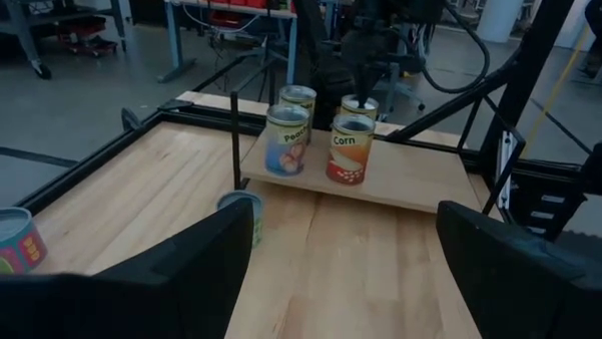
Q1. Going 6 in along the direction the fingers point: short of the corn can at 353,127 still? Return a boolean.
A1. true

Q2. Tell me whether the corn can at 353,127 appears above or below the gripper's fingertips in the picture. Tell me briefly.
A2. In the picture, the corn can at 353,127 is above the gripper's fingertips.

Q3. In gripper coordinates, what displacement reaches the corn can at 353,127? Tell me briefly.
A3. Shift 35 mm right, 66 mm down and 390 mm forward.

